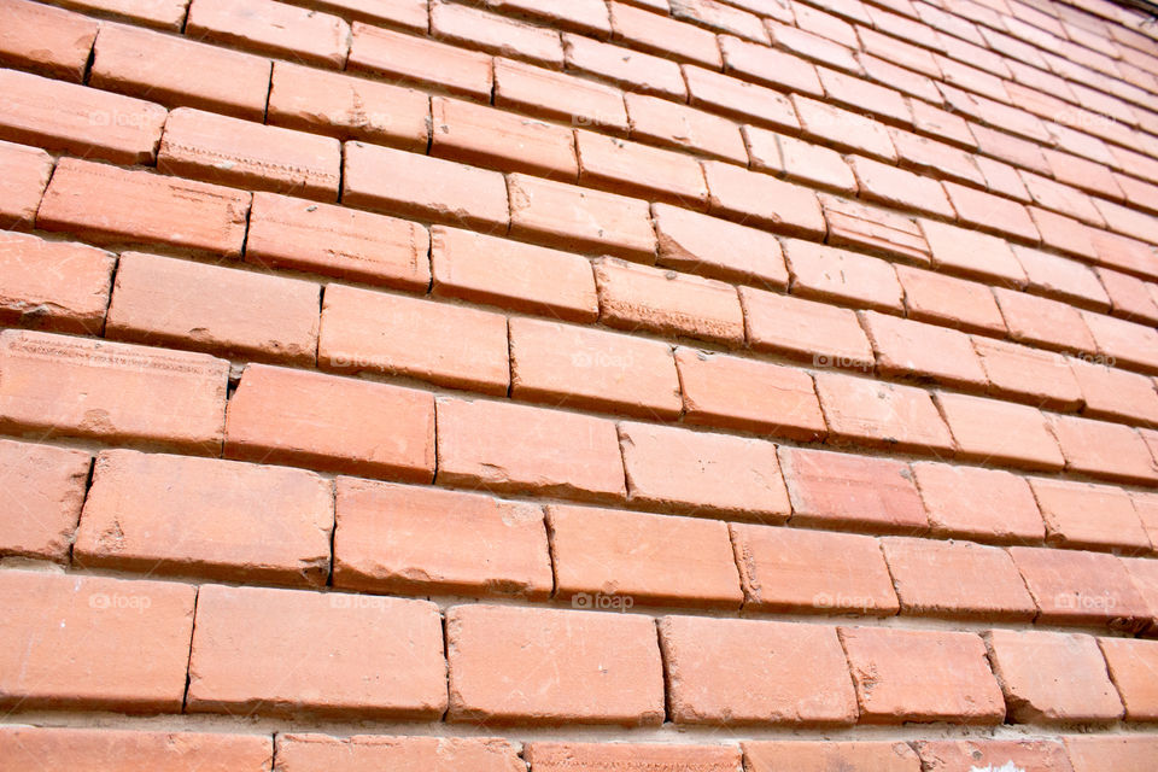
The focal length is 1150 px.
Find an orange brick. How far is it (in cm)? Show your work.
Pixel: (316, 655)
Endpoints: (193, 648), (444, 662)
Size in the image = √((444 - 193)² + (662 - 648)²) = 251 px
True size ≈ 17.5 cm
Distance from the camera = focal length × true size / size in the image = 1150 × 17.5 / 251 = 80.2 cm
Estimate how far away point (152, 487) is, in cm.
80.7
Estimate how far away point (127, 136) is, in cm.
93.1
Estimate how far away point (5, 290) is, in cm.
83.4
